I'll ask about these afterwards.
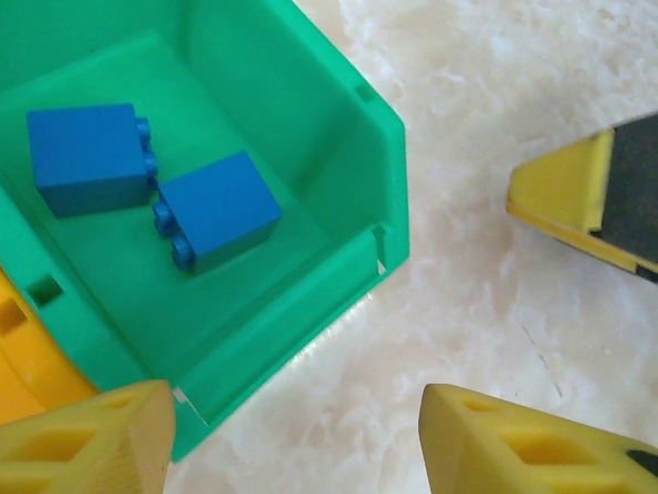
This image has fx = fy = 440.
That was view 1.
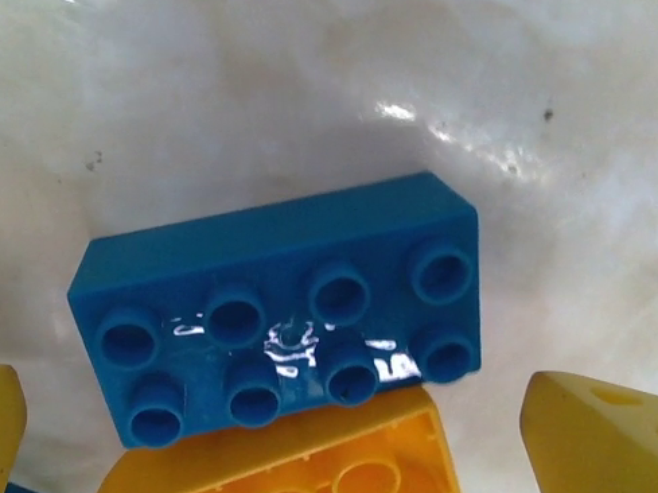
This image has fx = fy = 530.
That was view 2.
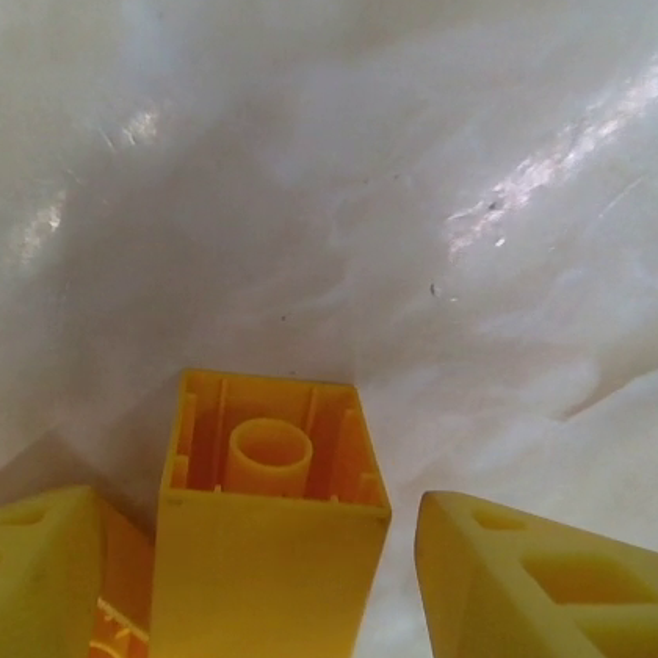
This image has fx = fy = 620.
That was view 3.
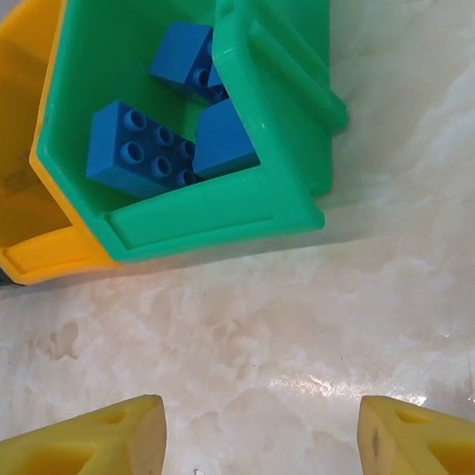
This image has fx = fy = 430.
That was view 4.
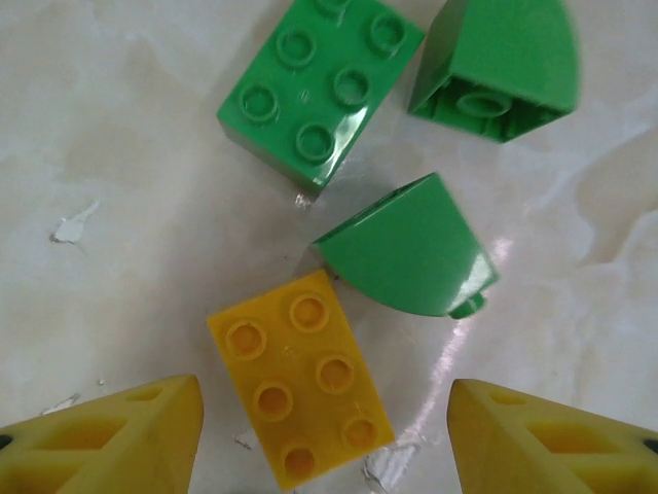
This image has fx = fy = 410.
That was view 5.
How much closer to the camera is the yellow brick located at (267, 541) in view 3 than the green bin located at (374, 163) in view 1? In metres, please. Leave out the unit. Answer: 0.073
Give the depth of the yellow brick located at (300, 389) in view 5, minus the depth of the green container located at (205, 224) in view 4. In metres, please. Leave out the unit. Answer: -0.080
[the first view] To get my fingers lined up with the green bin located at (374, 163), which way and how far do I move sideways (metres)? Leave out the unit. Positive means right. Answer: +0.027
